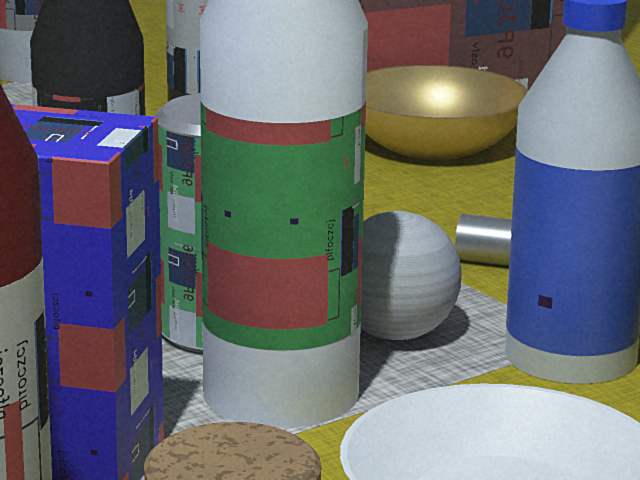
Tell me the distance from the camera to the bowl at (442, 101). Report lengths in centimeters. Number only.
130.4
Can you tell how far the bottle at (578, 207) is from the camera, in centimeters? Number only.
89.0
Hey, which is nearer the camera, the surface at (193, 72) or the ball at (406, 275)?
ball at (406, 275)
